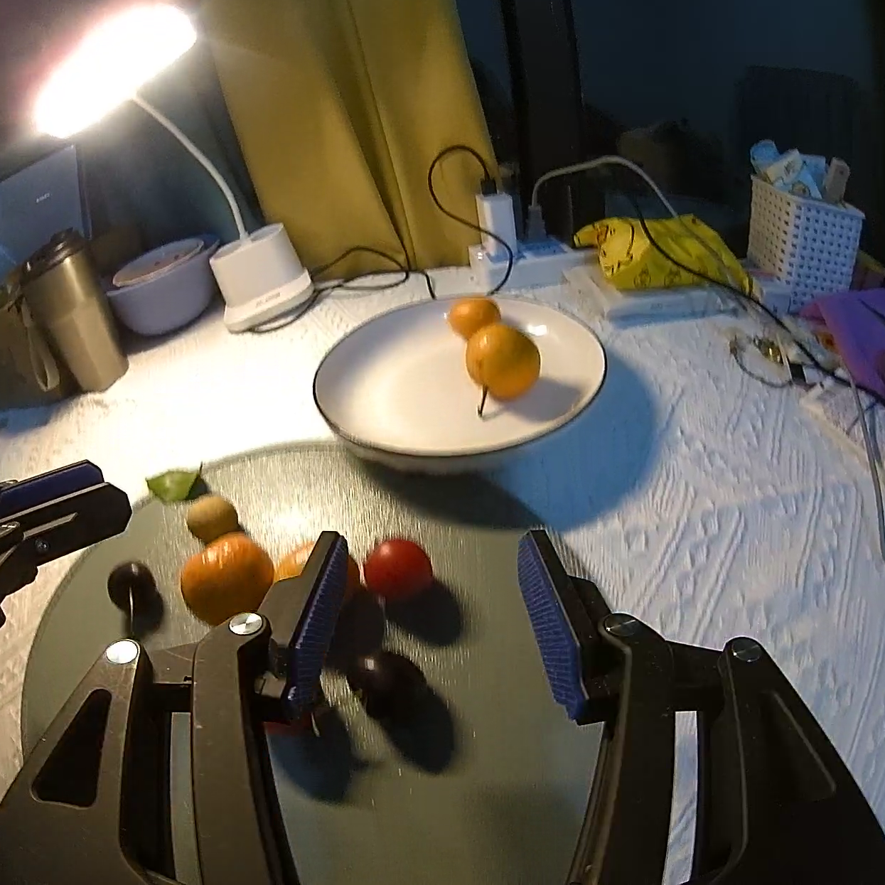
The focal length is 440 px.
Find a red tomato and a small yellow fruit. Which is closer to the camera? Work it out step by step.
Red tomato: pixel (398, 566), depth: about 16.2 cm
Small yellow fruit: pixel (212, 516), depth: about 19.9 cm
Depths: 16.2 < 19.9
Closer to the camera: red tomato
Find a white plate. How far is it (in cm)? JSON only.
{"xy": [382, 388], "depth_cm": 28.7}
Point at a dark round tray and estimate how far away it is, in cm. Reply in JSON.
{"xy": [510, 779], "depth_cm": 11.3}
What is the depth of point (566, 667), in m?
0.072
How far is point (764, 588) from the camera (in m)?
0.144
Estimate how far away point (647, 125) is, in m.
0.384
